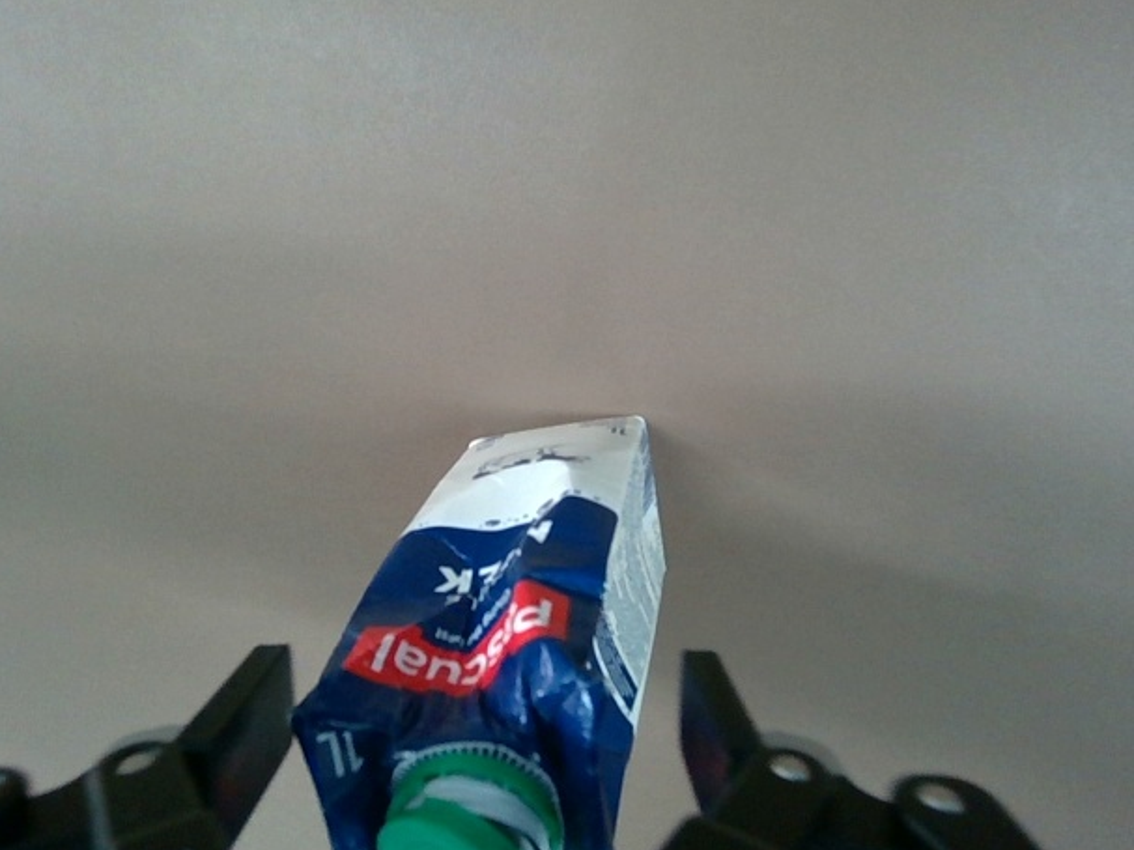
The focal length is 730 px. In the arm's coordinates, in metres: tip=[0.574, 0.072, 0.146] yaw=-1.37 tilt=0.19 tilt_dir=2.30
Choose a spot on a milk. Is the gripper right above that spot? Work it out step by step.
Milk: at (520, 593)
Going straight down, the gripper lands at: (569, 478)
Error right in the image ≈ 0.008 m (as if seen from straight overhead; perspective puts the point's pixel left of the landing spot)
Error up in the image ≈ 0.023 m (as if seen from straight overhead; perspective puts the point's pixel below the landing spot)
Image right, in the arm's axes = (cos(yaw), sin(yaw)) = (cos(-1.37), sin(-1.37)) = (0.199, -0.980)
Image up, in the arm's axes = (-sin(yaw), cos(yaw)) = (0.980, 0.199)
Move = error right × image right + error up × image up = 0.008 × (0.199, -0.980) + 0.023 × (0.980, 0.199) = (0.024, -0.003) m
Goal = tip + move = (0.574, 0.072) + (0.024, -0.003) = (0.598, 0.069) m
Length of the move = √(0.024² + (-0.003)²) = 0.024 m
Lined up (within 0.02 m)? 0.024 ≥ 0.02, so no
